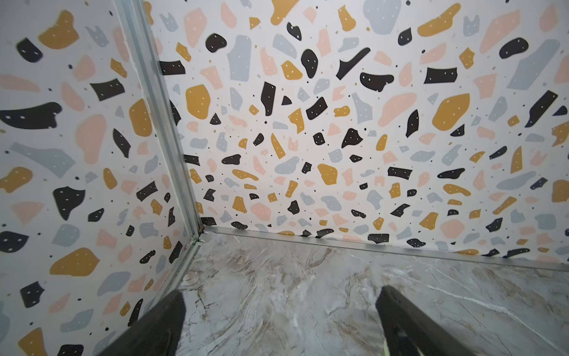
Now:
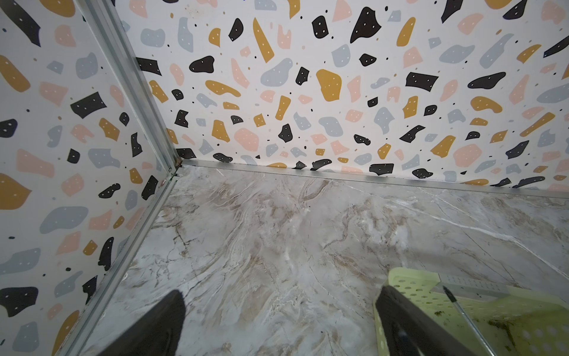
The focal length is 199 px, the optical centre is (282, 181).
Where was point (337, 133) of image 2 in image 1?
[337, 208]
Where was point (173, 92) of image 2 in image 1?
[207, 176]
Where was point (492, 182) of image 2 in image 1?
[482, 252]
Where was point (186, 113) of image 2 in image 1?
[213, 191]
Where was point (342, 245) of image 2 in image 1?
[345, 312]
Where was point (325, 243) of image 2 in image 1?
[330, 310]
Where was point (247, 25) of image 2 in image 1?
[267, 137]
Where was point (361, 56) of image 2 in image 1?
[351, 156]
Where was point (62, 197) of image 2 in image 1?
[117, 264]
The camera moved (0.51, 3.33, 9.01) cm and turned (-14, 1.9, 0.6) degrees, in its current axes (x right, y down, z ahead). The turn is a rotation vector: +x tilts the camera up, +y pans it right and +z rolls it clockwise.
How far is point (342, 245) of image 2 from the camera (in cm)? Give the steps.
Same point in image 1: (345, 312)
Lens distortion: small, but non-square pixels can throw off triangulation
Depth by eye ~ 36.1 cm
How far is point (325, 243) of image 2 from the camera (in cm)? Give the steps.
Same point in image 1: (330, 310)
Lens distortion: small, but non-square pixels can throw off triangulation
Depth by eye ~ 36.2 cm
